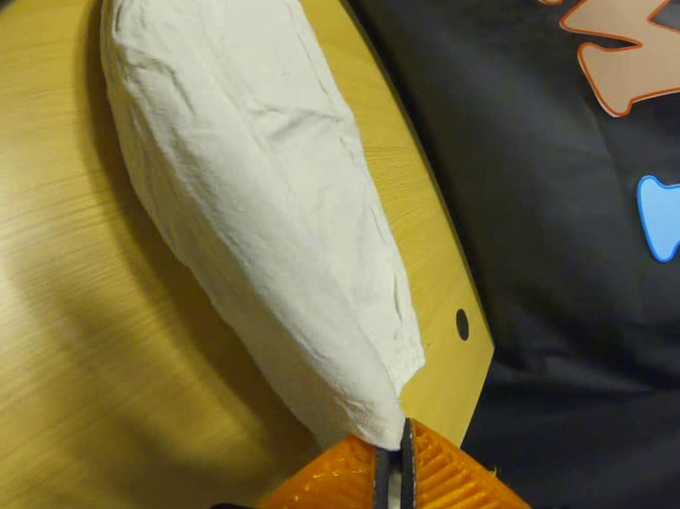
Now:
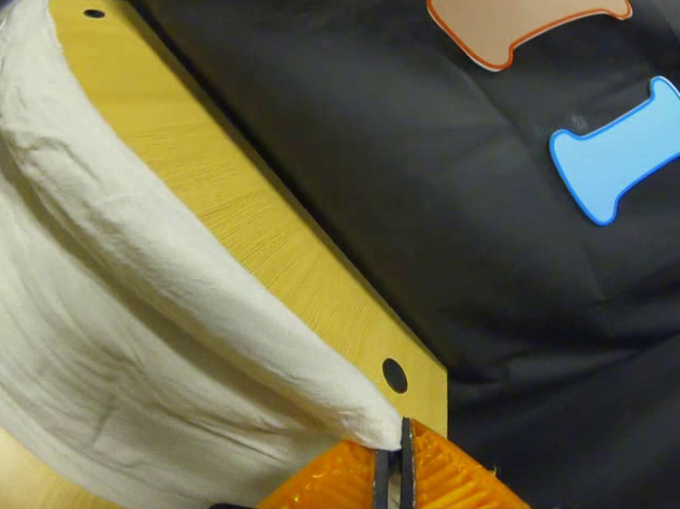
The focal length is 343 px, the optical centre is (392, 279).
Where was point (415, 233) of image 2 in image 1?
[516, 220]
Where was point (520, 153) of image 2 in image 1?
[614, 184]
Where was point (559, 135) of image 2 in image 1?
[647, 180]
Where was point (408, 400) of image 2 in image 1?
[461, 357]
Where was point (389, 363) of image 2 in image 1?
[461, 313]
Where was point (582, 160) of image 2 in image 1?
[660, 205]
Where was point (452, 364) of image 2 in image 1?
[502, 343]
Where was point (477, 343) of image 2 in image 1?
[530, 327]
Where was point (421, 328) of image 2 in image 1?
[489, 302]
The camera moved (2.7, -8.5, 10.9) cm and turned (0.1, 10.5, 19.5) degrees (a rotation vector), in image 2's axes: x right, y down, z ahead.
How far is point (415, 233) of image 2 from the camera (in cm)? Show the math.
Match in image 1: (516, 220)
Lens distortion: too large to triangulate
Depth by eye ≈ 45.1 cm
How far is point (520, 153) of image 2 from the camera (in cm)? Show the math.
Match in image 1: (614, 184)
Lens distortion: too large to triangulate
Depth by eye ≈ 37.6 cm
